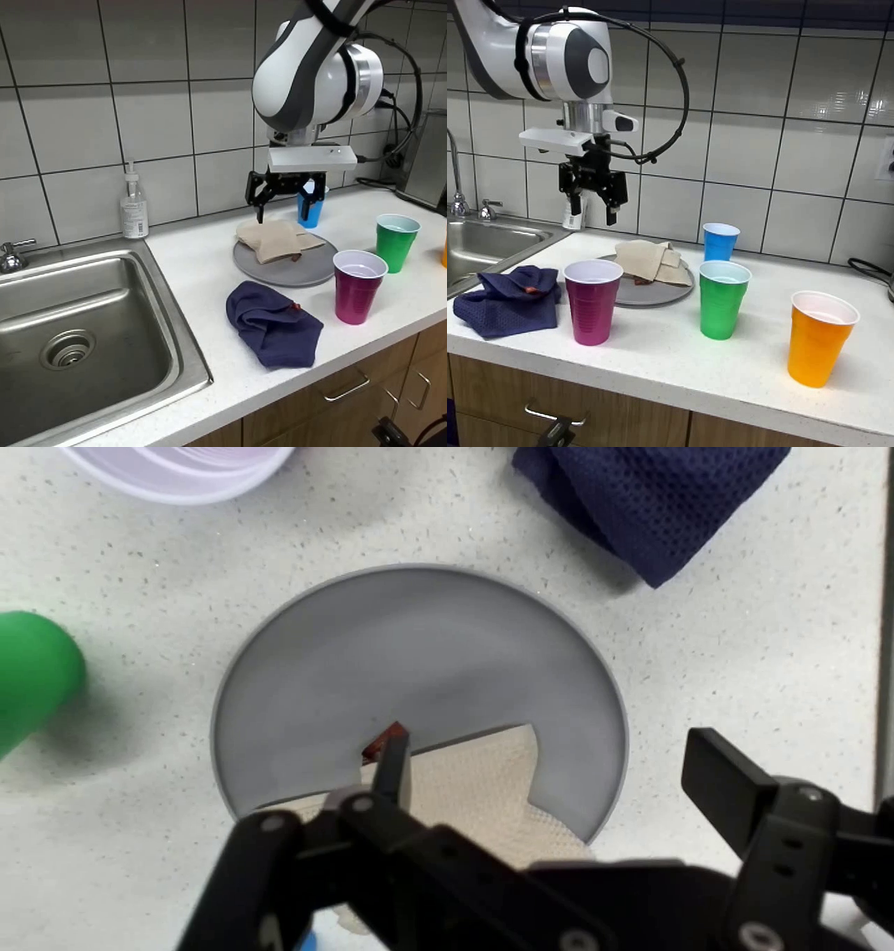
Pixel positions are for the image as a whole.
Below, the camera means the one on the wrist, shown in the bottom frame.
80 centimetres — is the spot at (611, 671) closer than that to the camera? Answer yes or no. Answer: yes
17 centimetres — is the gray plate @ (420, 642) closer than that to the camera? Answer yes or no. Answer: no
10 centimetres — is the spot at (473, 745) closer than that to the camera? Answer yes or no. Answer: no
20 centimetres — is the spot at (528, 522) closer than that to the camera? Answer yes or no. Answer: no
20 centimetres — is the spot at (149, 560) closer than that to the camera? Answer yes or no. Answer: no
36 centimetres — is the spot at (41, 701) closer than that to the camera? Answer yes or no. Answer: yes
